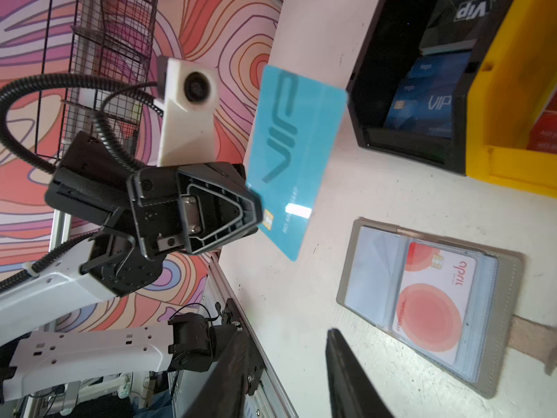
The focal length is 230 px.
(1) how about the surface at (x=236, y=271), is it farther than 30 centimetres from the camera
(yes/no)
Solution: yes
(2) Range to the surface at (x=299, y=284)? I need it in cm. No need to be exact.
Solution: Approximately 38 centimetres.
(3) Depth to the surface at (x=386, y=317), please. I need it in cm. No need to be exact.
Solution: The surface at (x=386, y=317) sits about 24 centimetres away.
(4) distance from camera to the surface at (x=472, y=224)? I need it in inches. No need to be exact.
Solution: Its depth is about 8 inches.
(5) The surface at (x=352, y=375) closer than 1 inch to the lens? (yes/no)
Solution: no
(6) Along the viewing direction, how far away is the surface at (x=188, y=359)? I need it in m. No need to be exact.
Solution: About 0.41 metres.
